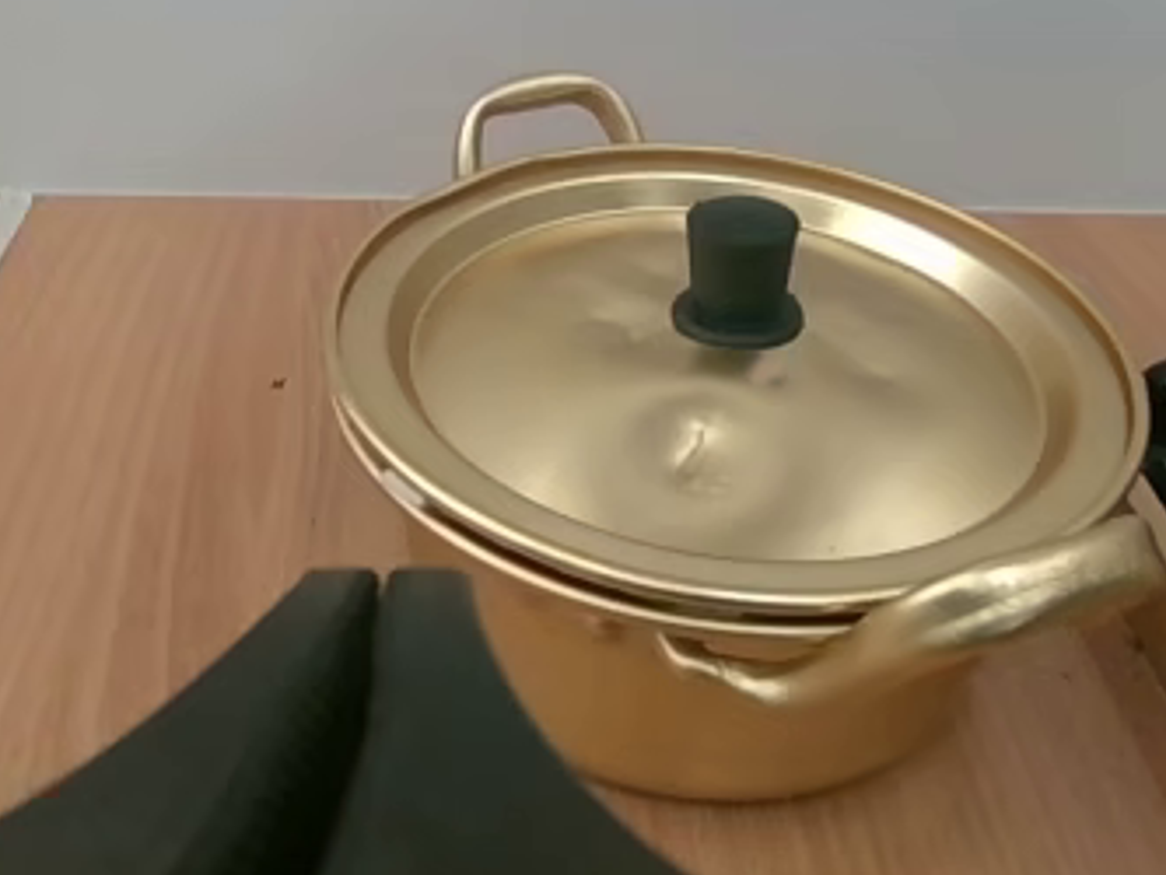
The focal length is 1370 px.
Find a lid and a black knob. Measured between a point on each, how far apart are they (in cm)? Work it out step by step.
Lid: pixel (807, 397), depth ≈ 26.9 cm
Black knob: pixel (737, 302), depth ≈ 28.0 cm
Difference in the image plane ≈ 2.2 cm
Depth difference = 28.0 − 26.9 = 1.1 cm
Distance = √(difference in the image plane² + depth difference²) = √(2.2² + 1.1²) = 2.5 cm
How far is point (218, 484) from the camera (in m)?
0.36
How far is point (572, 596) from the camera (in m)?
0.23
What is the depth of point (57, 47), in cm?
46.4
